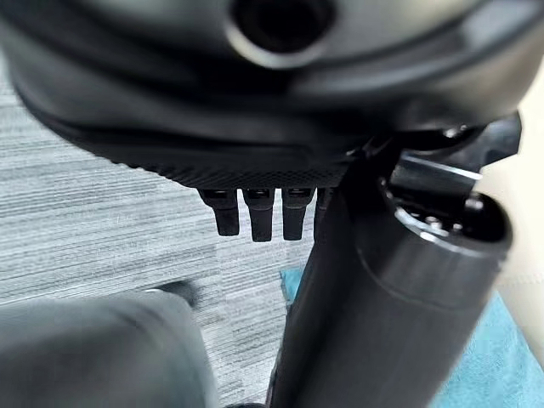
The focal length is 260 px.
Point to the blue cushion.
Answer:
(485, 365)

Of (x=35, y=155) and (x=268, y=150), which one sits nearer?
(x=268, y=150)

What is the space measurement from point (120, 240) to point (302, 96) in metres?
0.618

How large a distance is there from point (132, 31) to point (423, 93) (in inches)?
2.00

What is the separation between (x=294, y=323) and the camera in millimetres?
78

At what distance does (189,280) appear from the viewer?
0.573m

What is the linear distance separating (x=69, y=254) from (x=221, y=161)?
0.633 meters

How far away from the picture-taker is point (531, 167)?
347mm

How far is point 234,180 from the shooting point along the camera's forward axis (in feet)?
0.275

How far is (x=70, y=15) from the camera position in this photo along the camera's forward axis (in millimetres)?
38

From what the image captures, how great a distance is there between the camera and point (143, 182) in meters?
0.576

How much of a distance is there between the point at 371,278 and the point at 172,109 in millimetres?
53

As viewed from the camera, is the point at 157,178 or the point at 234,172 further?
the point at 157,178

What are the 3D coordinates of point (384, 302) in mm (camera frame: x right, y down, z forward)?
(21, 18, 53)

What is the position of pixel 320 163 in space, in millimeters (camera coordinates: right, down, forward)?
(10, -14, 70)

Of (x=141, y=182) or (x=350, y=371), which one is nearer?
(x=350, y=371)

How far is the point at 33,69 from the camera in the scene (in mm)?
46

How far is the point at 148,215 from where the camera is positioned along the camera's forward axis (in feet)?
1.869
